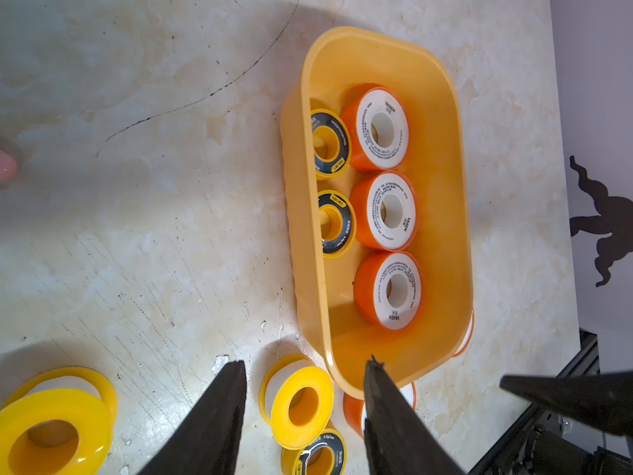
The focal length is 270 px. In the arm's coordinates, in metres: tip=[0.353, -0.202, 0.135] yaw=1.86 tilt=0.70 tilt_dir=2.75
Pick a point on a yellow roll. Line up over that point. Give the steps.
Yellow roll: pixel (56, 396)
Going straight down, the gripper lands at: (224, 309)
Offset right in the image ~ -0.089 m
Offset up in the image ~ -0.027 m
Image right, in the arm's axes = (cos(yaw), sin(yaw)) = (cos(1.86), sin(1.86)) = (-0.285, 0.958)
Image up, in the arm's axes = (-sin(yaw), cos(yaw)) = (-0.958, -0.285)
Move = offset right * image right + offset up * image up = -0.089 * (-0.285, 0.958) + (-0.027) * (-0.958, -0.285) = (0.051, -0.078) m
New position = tip + move = (0.353, -0.202) + (0.051, -0.078) = (0.404, -0.280) m
Distance to move = sqrt(0.051**2 + (-0.078)**2) = 0.093 m
Lined up to begin with (within 0.02 m)? 0.093 >= 0.02, so no
